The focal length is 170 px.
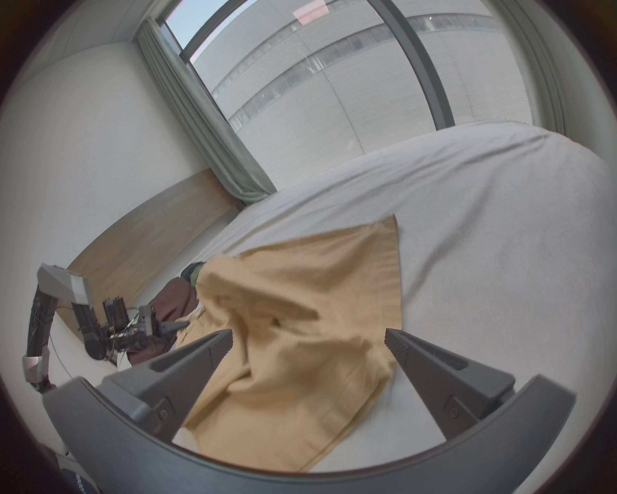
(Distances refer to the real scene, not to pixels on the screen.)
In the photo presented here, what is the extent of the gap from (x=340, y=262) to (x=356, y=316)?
77mm

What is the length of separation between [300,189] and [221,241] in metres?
0.515

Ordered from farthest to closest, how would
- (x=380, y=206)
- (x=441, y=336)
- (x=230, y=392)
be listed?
(x=380, y=206)
(x=230, y=392)
(x=441, y=336)

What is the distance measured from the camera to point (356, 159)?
0.902m

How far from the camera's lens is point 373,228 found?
0.824 ft

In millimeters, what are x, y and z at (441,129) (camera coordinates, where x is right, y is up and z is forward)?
(799, 703, 696)

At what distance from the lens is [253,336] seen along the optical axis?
20.5 cm

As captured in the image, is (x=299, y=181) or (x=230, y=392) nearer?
(x=230, y=392)

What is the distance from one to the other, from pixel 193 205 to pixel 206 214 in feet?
0.363

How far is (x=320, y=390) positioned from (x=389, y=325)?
8.5 centimetres

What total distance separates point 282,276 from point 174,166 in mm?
1385

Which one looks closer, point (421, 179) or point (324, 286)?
point (324, 286)

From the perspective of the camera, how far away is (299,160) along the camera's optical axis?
1157mm

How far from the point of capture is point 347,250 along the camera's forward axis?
9.17 inches

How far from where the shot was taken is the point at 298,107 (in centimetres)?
92.6

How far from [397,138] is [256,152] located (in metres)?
1.038

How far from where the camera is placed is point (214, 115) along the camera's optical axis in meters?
0.933

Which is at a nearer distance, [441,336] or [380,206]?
[441,336]

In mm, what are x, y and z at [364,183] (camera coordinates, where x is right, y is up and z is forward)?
(169, 192, 470)

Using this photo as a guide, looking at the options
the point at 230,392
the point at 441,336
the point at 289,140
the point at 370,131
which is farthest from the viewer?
the point at 289,140

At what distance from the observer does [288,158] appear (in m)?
1.167

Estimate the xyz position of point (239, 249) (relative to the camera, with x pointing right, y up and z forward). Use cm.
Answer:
(-23.9, -0.9, 55.9)

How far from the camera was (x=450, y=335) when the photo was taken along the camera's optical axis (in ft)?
0.328
